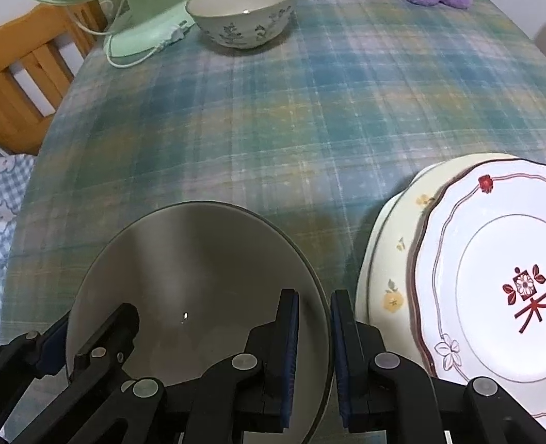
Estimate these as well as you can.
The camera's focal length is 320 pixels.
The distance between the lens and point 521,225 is 17 centimeters.
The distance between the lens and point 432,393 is 6 centimeters.
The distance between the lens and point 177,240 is 15 centimeters.
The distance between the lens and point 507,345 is 14 centimeters.
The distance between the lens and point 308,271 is 11 centimeters.
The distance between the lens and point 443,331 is 14 centimeters.
